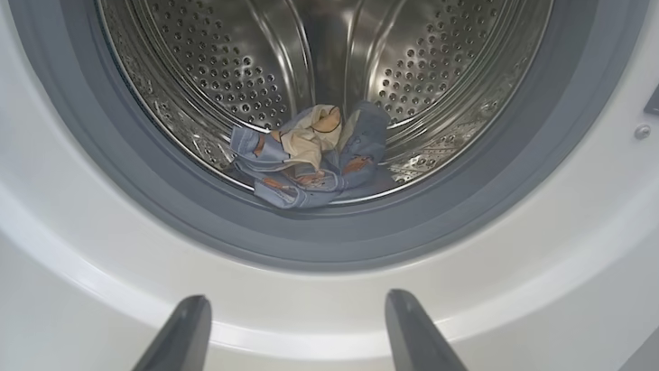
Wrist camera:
viewer distance to the white washing machine @ (4, 289) (meters) = 0.289
depth of pixel (554, 135) (meters) = 0.270
distance from camera to pixel (361, 256) (meters) = 0.305
distance to pixel (597, 235) minus distance to pixel (53, 72) (meters) = 0.060
